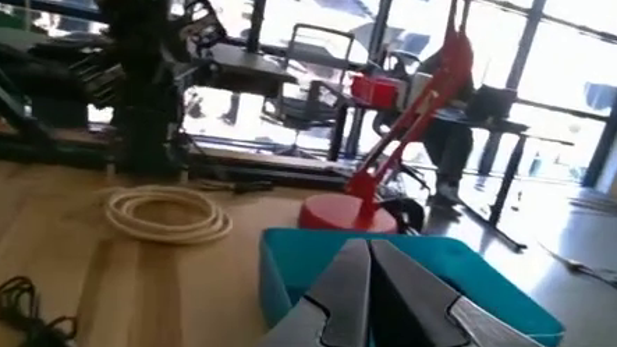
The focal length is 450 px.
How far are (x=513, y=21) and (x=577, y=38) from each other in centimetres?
84.0

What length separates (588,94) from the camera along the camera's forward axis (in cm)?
471.5

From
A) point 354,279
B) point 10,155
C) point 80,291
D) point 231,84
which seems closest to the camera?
point 354,279

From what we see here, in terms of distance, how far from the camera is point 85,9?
10.571 ft

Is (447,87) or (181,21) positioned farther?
(447,87)

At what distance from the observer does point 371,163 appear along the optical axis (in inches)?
26.17

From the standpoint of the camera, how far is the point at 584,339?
2.130 metres

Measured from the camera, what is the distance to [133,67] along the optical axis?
22.80 inches

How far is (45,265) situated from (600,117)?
5.665m

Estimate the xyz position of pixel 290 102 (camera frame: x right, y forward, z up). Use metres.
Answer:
(-0.126, 3.319, 0.517)

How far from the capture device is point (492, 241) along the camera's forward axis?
3111 millimetres

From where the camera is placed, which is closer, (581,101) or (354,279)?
(354,279)

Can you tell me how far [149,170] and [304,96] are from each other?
8.893 ft

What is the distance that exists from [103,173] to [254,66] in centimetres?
54.3

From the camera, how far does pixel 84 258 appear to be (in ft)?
1.557

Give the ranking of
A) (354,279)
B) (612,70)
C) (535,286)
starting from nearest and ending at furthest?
(354,279)
(535,286)
(612,70)

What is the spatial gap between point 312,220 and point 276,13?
3.222m

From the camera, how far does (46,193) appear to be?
1.961ft

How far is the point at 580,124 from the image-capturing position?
190.22 inches

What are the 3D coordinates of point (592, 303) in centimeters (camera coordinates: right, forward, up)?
(164.2, 250.2, -74.9)

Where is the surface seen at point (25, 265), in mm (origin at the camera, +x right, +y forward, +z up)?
(-273, 446, -89)

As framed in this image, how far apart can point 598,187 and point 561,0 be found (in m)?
2.175

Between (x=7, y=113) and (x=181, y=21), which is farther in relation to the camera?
(x=7, y=113)
